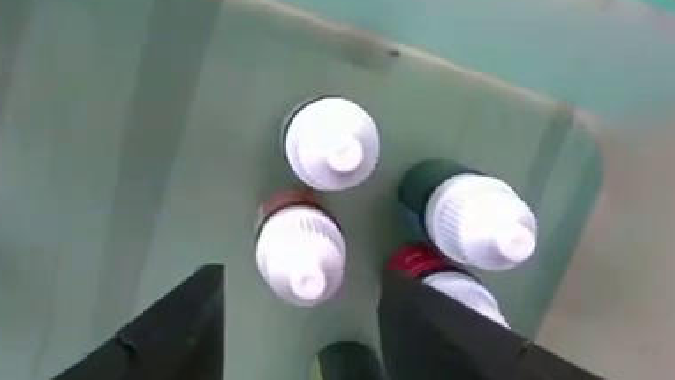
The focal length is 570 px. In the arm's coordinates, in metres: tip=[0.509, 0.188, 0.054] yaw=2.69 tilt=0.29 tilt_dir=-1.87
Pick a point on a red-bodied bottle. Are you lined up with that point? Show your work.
Red-bodied bottle: pixel (299, 250)
Where the gripper would land: (313, 298)
Error right in the image ~ -0.003 m
Error up in the image ~ 0.009 m
Image right, in the arm's axes = (cos(yaw), sin(yaw)) = (cos(2.69), sin(2.69)) = (-0.900, 0.436)
Image up, in the arm's axes = (-sin(yaw), cos(yaw)) = (-0.436, -0.900)
Move = error right * image right + error up * image up = -0.003 * (-0.900, 0.436) + 0.009 * (-0.436, -0.900) = (-0.001, -0.009) m
Target = tip + move = (0.509, 0.188) + (-0.001, -0.009) = (0.508, 0.179) m
Distance to move = sqrt((-0.001)**2 + (-0.009)**2) = 0.009 m
Lined up (within 0.02 m)? 0.009 < 0.02, so yes
